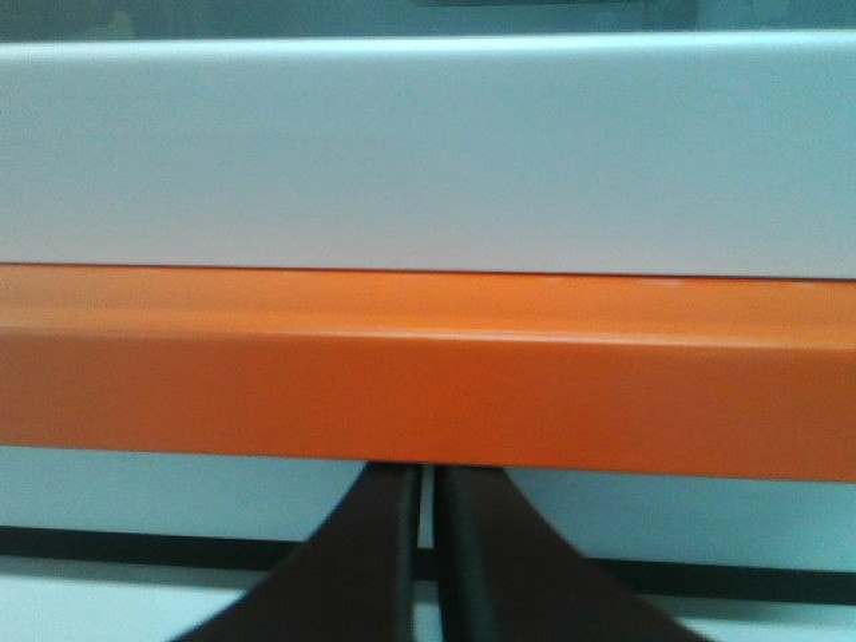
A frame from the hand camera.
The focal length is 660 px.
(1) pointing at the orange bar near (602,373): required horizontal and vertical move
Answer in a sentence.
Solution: Centering the claw on the orange bar near (602,373) means moving it 2.2 cm to the right and 3.1 cm up.
